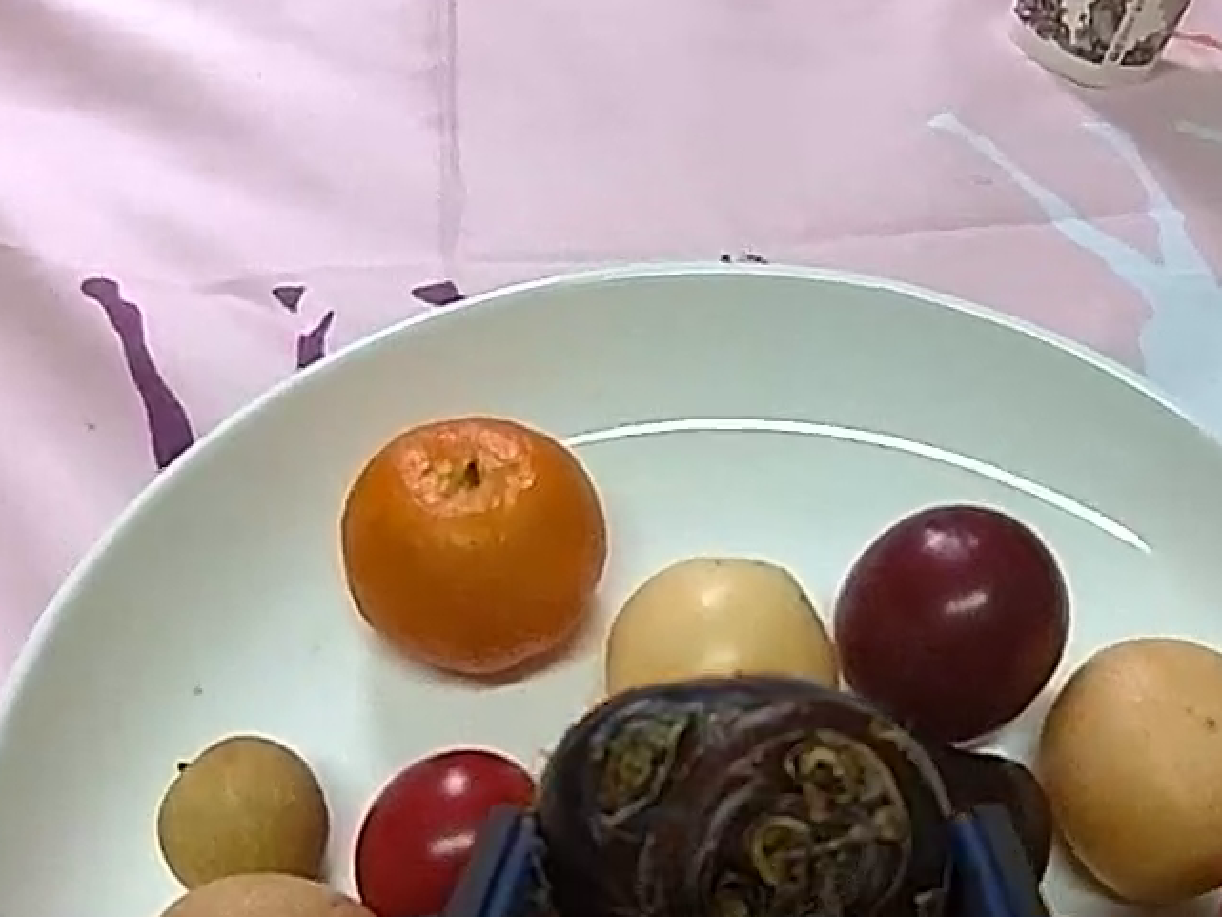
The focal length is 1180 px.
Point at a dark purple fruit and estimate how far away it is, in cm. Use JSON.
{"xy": [748, 881], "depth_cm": 10.4}
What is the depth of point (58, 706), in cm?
16.6
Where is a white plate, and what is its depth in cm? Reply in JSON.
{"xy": [1221, 471], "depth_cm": 21.3}
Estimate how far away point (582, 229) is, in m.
0.284
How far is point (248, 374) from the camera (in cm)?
24.3
